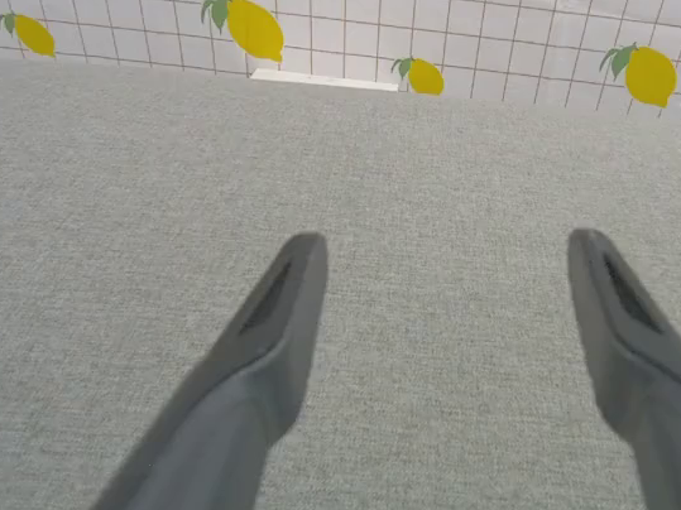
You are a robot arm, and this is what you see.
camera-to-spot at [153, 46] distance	93.5 cm
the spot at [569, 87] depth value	86.7 cm
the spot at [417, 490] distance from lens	18.6 cm
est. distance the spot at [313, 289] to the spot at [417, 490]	11.2 cm
